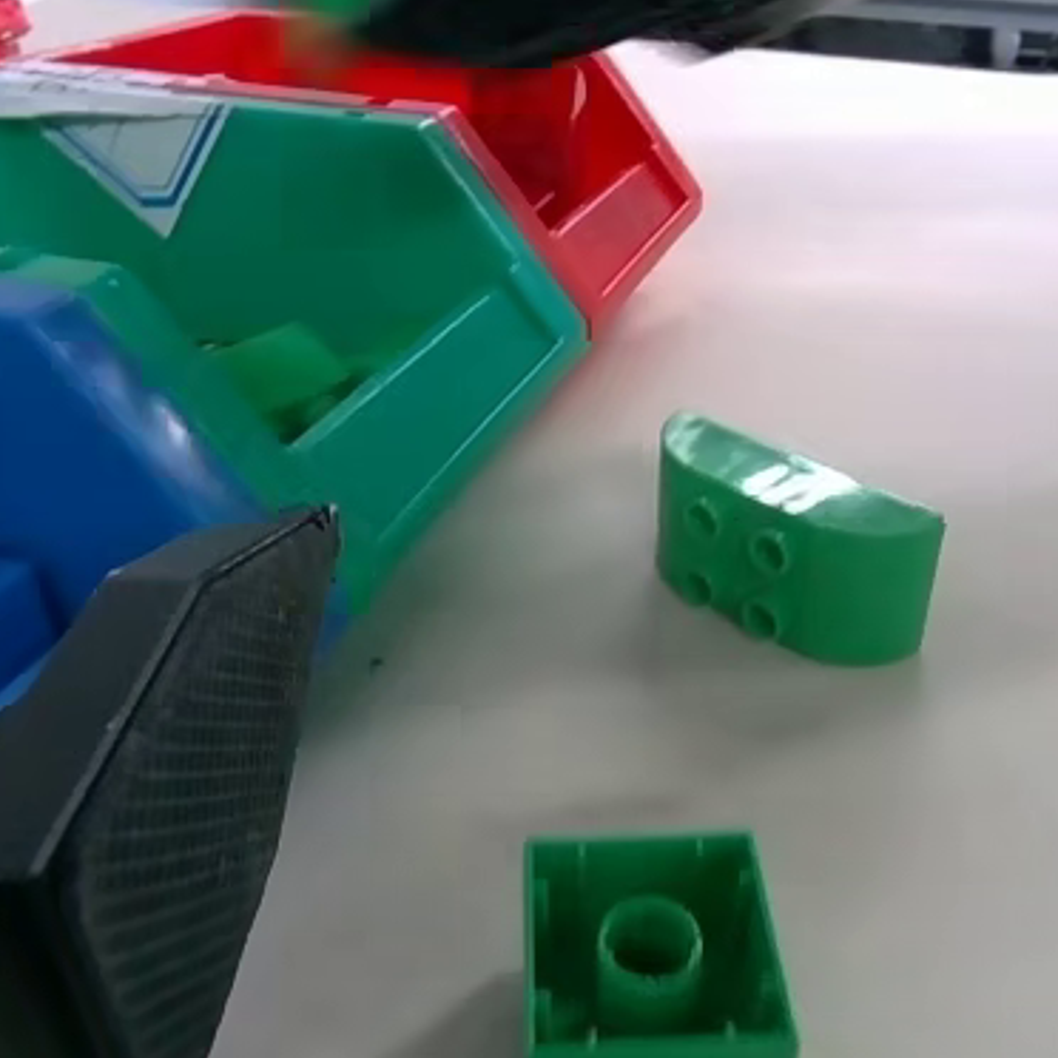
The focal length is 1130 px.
To shift the view from the green block @ (x=803, y=556) toward the red block @ (x=564, y=137), should the camera pan right or left?

left

If the lens is focused on the green block @ (x=803, y=556), should I tell the photographer to turn the focus farther or nearer to sharpen the red block @ (x=564, y=137)?

farther

Coming at the red block @ (x=564, y=137) from the side opposite the green block @ (x=803, y=556): is that the left or right in the camera image?

left

If the green block @ (x=803, y=556) and the red block @ (x=564, y=137) swapped places, would the green block @ (x=803, y=556) end up farther from the camera than it is now?

yes

A horizontal line sweeps up the photo from the bottom edge. Which of the red block @ (x=564, y=137) or the green block @ (x=803, y=556) does it touch first?

the green block

